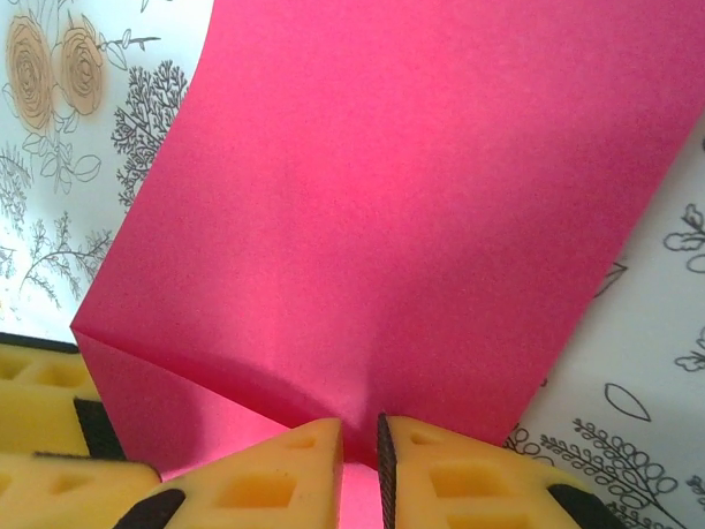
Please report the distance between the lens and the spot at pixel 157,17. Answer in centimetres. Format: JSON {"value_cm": 11.5}
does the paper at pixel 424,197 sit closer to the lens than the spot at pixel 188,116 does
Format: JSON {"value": true}
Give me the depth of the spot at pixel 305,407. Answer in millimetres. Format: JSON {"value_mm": 100}
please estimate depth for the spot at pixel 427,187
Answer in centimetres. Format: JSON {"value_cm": 7.7}
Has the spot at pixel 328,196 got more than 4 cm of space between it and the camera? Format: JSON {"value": true}
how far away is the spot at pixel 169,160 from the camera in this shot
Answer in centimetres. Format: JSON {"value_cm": 10.7}
